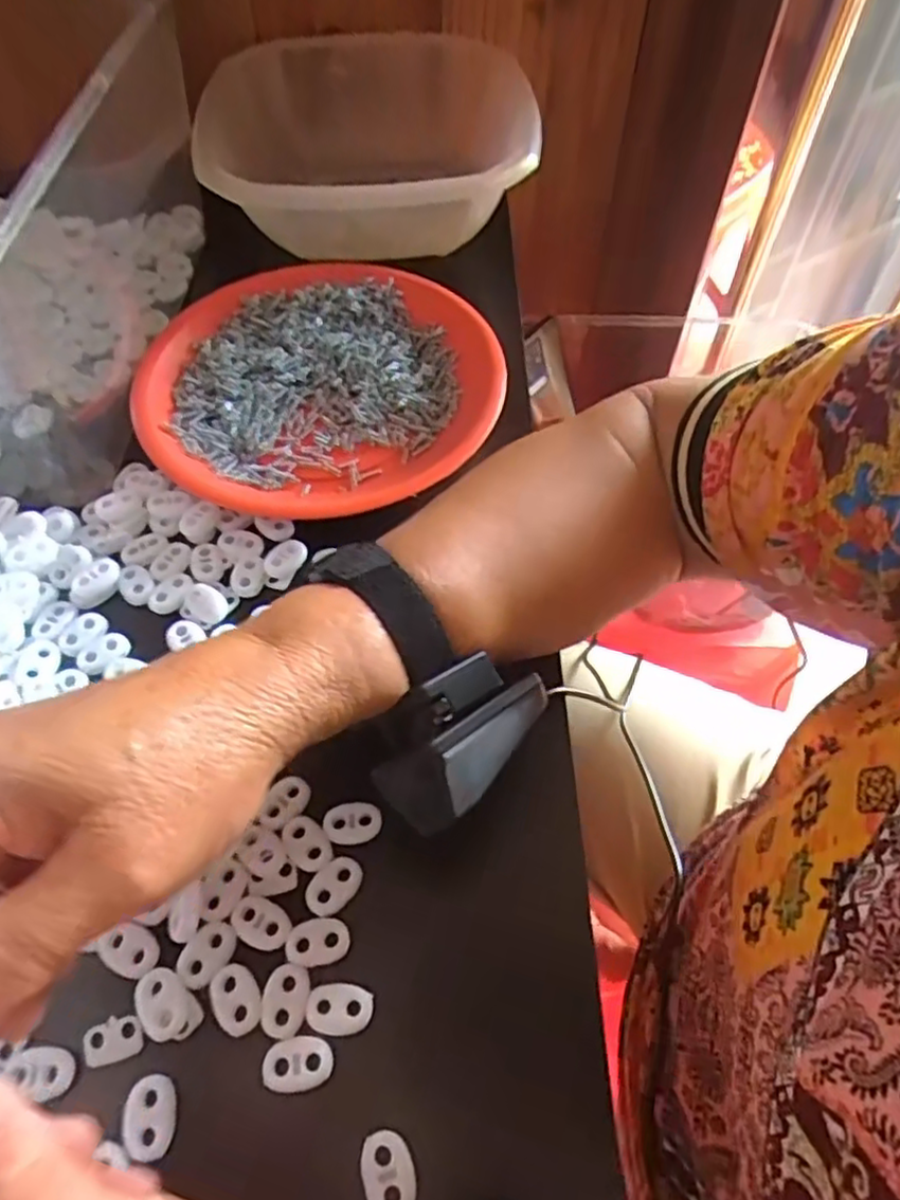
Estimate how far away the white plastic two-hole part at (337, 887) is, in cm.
26.9
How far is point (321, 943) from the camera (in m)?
0.257
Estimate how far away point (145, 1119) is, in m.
0.229
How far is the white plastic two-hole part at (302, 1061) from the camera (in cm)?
23.8
